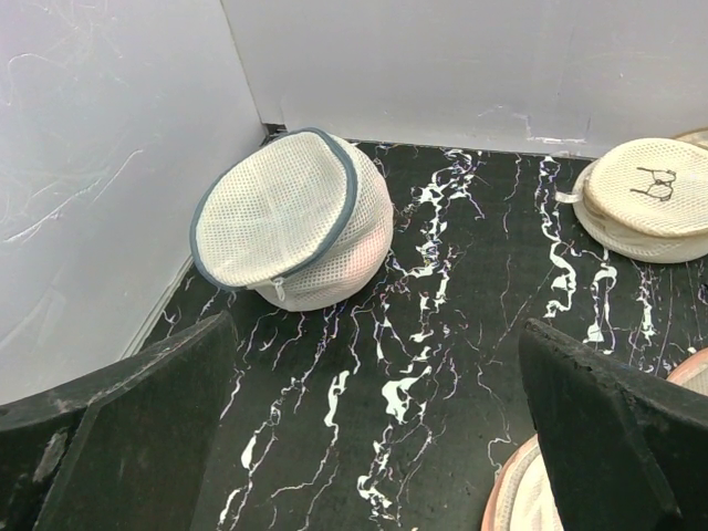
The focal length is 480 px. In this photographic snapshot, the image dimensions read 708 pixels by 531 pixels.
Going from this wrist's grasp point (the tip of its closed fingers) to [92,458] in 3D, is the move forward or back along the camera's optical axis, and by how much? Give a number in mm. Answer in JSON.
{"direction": "back", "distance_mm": 69}

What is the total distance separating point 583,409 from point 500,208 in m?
0.461

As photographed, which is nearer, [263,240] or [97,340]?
[263,240]

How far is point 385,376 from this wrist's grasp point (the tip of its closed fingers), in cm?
28.4

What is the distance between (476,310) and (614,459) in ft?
1.223

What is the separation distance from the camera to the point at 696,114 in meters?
0.520

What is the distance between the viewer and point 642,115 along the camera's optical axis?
21.28 inches

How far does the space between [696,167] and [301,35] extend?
18.72 inches

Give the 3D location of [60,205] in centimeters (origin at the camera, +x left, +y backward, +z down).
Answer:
(25.1, -42.1, -5.2)

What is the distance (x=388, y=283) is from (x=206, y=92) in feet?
1.072

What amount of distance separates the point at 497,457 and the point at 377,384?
0.375 feet

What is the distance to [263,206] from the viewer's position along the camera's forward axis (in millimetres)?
447

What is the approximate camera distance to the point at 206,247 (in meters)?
0.432

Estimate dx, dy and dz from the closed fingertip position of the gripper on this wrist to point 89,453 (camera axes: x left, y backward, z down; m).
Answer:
(0.050, 0.070, 0.010)

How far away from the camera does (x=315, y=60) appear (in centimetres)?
61.4

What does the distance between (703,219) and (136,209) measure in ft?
1.816

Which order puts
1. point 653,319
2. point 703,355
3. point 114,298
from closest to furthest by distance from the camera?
point 703,355, point 653,319, point 114,298

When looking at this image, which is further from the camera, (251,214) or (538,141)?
(538,141)

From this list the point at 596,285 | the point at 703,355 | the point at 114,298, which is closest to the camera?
the point at 703,355

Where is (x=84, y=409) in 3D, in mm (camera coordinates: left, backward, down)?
(44, -80, 24)

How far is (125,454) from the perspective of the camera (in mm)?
90

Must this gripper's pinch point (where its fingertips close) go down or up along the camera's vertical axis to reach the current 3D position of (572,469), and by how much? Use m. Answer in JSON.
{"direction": "down", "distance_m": 0.026}

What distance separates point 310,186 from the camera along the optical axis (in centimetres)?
42.8

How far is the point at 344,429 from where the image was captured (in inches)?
15.55

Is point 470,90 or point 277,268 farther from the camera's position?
point 470,90

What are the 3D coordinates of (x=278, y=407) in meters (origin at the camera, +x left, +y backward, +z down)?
(0.065, -0.416, 0.123)

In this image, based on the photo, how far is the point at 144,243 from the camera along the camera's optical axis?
52.1 cm
